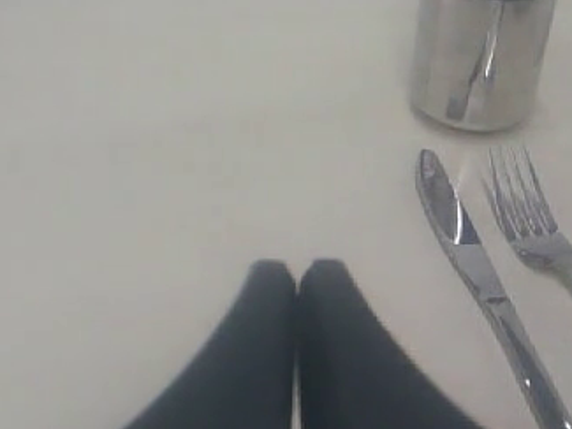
How far is the spot at (238, 92) from where the picture was taken?
A. 240.4cm
B. 140.9cm
C. 48.4cm
D. 82.6cm
=> C. 48.4cm
How long would a straight line from the spot at (565, 150) to the spot at (46, 326) be?
A. 9.9cm
B. 26.6cm
C. 16.2cm
D. 43.5cm
=> B. 26.6cm
Does the spot at (46, 326) lie beyond 70cm of the camera?
A. No
B. Yes
=> A. No
whether the spot at (7, 375) is farther from the viewer than the spot at (354, 57)
A. No
B. Yes
=> A. No
Camera distance of the spot at (74, 104)?
A. 47.5cm
B. 74.5cm
=> A. 47.5cm
How far is the spot at (203, 78) from me, looking through this camera?
A. 228.1cm
B. 49.5cm
C. 106.3cm
D. 489.8cm
=> B. 49.5cm
What's the camera's distance to the spot at (565, 150)?
A. 44.3cm
B. 89.6cm
=> A. 44.3cm
